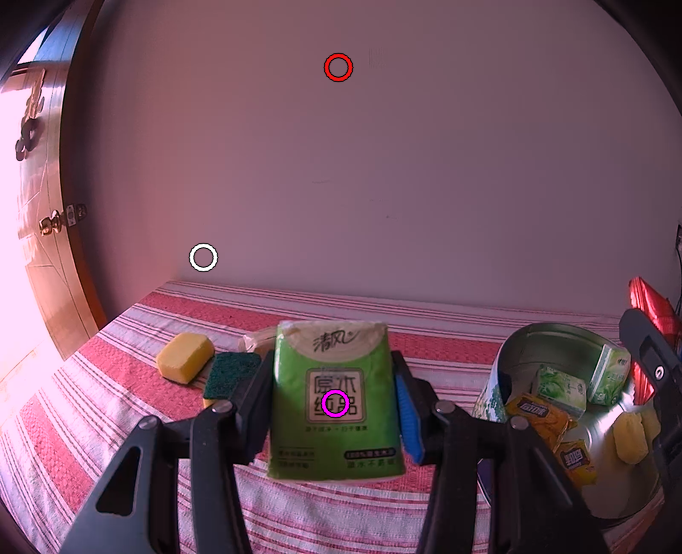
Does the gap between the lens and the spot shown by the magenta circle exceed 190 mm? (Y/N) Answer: N
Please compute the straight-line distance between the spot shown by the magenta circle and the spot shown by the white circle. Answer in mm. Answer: 493 mm
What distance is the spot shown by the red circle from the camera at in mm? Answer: 290 mm
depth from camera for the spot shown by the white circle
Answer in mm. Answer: 489 mm
